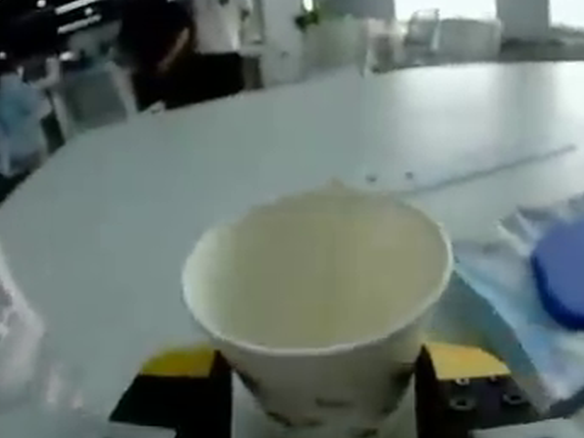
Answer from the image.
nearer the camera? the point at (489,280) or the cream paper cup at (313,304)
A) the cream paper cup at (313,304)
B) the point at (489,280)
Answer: A) the cream paper cup at (313,304)
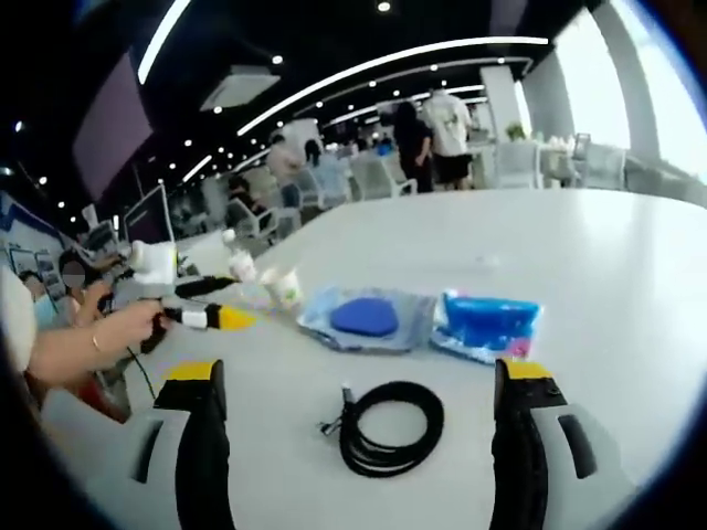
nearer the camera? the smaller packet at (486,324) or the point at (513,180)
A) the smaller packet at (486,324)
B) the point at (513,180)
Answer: A) the smaller packet at (486,324)
